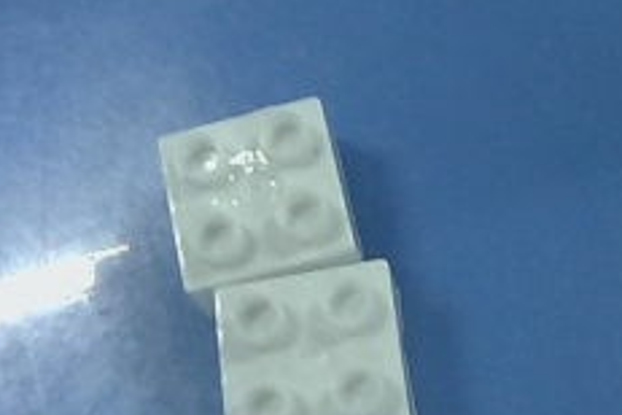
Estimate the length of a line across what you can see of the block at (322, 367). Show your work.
Actual span ≈ 3.2 cm
Edge pixels: (222, 385), (402, 354)
Span in pixels = √((402 − 222)² + (385 − 354)²) = 183 px
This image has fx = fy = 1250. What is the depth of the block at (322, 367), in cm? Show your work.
Depth = focal length × actual span ÷ span in pixels = 1250 × 3.2 ÷ 183 = 21.9 cm
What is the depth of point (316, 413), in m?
0.218
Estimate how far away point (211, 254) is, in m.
0.229
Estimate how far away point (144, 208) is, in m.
0.253
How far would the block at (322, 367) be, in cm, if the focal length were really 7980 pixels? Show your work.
Depth = focal length × actual span ÷ span in pixels = 7980 × 3.2 ÷ 183 = 139.5 cm
